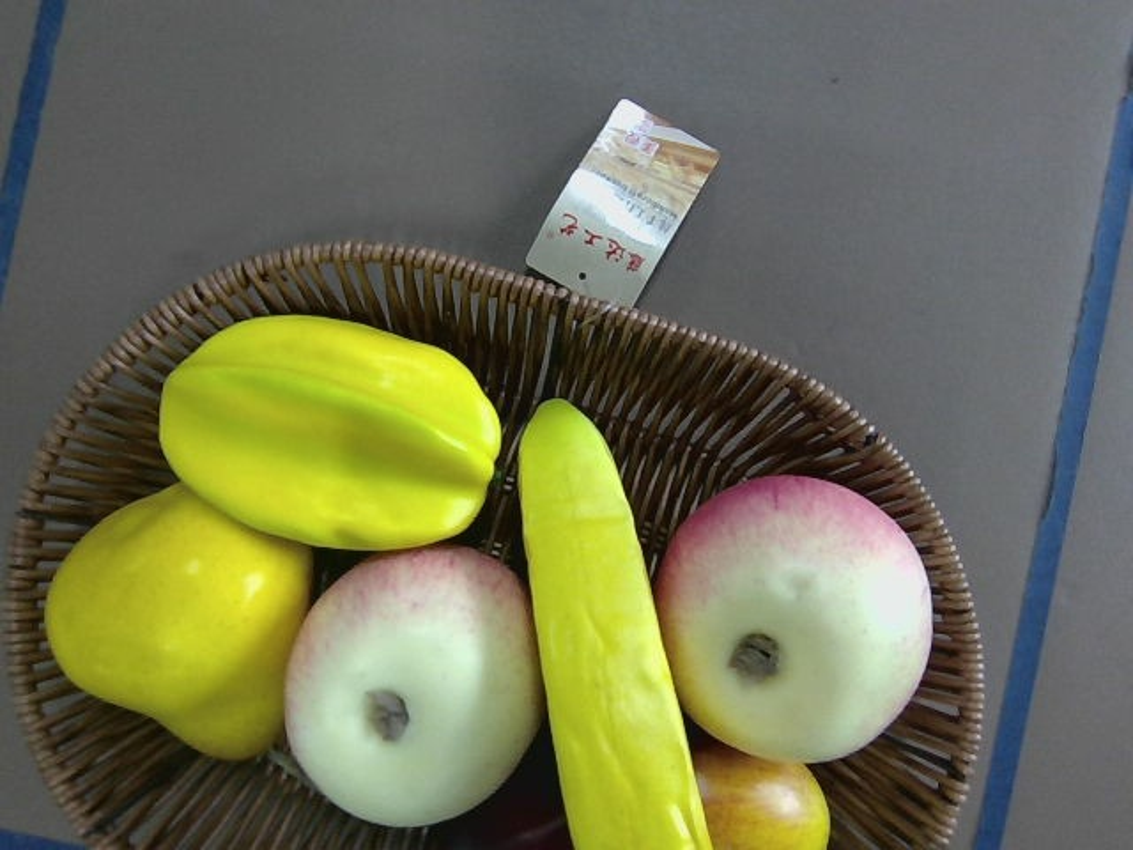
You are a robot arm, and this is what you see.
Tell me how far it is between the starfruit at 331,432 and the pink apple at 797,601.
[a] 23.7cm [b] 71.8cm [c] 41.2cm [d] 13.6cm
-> [d] 13.6cm
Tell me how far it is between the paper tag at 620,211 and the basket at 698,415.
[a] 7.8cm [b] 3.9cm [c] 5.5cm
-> [a] 7.8cm
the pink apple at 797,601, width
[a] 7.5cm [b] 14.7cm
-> [a] 7.5cm
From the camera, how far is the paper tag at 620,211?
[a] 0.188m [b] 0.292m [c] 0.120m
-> [b] 0.292m
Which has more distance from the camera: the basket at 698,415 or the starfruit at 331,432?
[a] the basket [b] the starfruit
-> [a] the basket
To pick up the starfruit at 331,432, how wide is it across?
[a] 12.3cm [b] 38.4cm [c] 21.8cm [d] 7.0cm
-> [d] 7.0cm
